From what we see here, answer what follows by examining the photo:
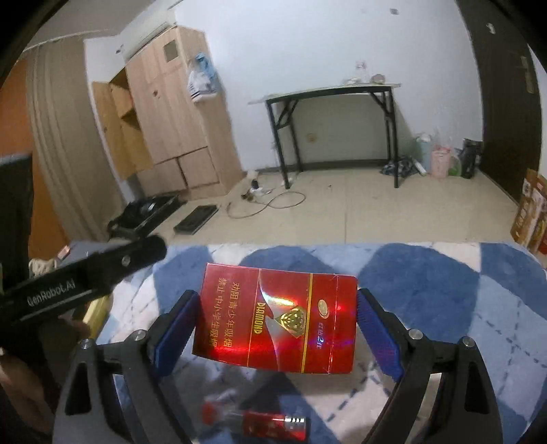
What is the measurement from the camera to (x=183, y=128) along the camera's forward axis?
1.62m

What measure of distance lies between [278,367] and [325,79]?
6.404 ft

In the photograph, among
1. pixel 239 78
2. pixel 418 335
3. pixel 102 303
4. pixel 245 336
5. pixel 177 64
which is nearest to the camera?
pixel 418 335

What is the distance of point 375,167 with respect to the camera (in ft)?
5.81

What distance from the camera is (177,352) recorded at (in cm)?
7.5

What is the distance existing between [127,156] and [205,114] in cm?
122.3

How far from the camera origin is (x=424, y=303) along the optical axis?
0.504 feet

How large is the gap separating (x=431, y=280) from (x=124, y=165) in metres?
2.77

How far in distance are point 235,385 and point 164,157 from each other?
2239 mm

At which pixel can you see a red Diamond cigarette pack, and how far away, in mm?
[274, 321], 102 mm

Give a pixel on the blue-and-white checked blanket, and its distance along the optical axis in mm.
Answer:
(444, 290), 153 mm

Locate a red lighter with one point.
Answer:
(253,422)

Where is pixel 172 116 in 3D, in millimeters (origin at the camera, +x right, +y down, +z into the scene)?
(-946, -1083, 1569)

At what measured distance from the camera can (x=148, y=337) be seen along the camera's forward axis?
0.217 ft

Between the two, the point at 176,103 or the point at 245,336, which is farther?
the point at 176,103

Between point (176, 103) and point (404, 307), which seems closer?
point (404, 307)

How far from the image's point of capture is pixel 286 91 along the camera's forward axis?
1574 millimetres

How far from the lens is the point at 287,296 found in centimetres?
10.8

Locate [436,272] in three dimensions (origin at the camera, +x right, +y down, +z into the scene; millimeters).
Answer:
(170, 41, 173)

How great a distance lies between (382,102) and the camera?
1.35 metres
